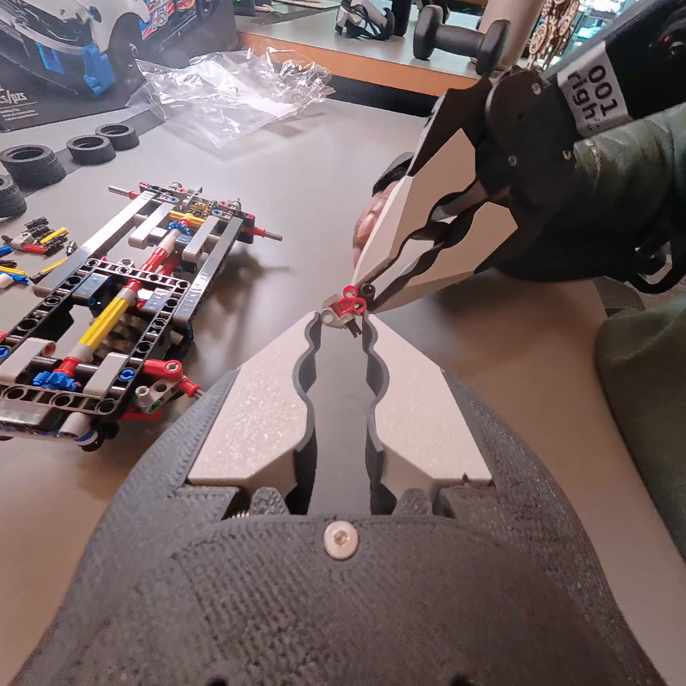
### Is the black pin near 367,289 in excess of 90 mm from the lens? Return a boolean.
True

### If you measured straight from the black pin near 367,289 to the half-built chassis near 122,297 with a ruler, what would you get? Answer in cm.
13.1 cm

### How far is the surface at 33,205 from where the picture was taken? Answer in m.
0.273 m

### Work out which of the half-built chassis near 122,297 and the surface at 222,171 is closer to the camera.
The half-built chassis near 122,297

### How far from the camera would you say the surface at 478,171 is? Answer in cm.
17.1 cm

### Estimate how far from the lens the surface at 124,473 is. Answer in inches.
6.0 in

